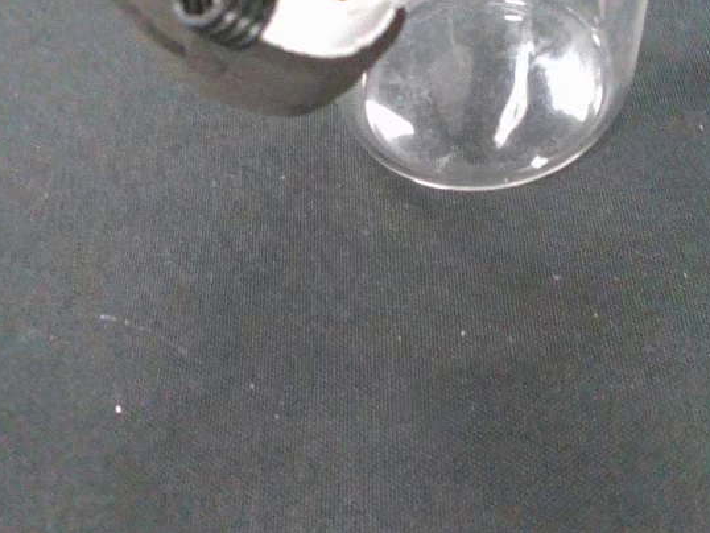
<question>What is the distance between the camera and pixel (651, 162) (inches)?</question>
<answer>6.4 in</answer>
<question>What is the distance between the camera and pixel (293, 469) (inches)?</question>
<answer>5.7 in</answer>
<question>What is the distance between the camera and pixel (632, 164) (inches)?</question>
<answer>6.4 in</answer>
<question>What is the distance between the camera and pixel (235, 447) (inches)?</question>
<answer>5.8 in</answer>
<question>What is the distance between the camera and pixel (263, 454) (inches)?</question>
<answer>5.7 in</answer>
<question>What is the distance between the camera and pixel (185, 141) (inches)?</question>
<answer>7.2 in</answer>
